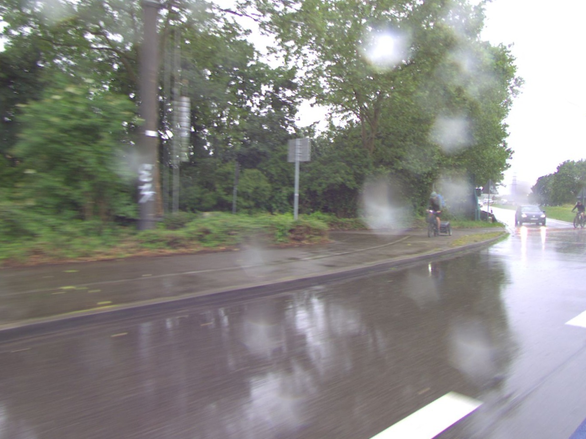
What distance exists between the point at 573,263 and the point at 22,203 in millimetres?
12960

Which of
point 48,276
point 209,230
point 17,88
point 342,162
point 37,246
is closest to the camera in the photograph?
point 48,276

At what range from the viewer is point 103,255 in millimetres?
9004

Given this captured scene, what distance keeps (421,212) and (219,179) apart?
1336 cm

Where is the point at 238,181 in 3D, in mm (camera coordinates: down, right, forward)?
(-1651, -2423, 19511)

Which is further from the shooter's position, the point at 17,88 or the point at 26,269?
the point at 17,88

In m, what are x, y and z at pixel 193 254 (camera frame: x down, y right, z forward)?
(0.79, -2.32, 10.16)

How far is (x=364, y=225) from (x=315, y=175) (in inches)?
140

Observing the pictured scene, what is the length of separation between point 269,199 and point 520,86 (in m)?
37.7

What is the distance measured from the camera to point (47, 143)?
9104 millimetres

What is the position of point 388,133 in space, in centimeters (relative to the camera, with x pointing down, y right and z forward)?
(-578, 661, 3123)

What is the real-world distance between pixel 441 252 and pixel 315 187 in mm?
11080

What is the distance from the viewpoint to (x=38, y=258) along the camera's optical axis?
808cm

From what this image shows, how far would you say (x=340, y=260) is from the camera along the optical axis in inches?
393

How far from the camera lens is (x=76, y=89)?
32.0ft

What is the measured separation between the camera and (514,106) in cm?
4961

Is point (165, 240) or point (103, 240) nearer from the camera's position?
point (103, 240)

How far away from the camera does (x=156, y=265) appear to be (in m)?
8.40

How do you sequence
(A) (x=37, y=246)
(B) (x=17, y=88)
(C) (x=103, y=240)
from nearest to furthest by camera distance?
(A) (x=37, y=246), (C) (x=103, y=240), (B) (x=17, y=88)

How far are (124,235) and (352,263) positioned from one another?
5586 millimetres

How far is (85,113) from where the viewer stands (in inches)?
369

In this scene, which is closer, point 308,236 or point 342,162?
point 308,236

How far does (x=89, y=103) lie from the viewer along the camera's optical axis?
32.1ft
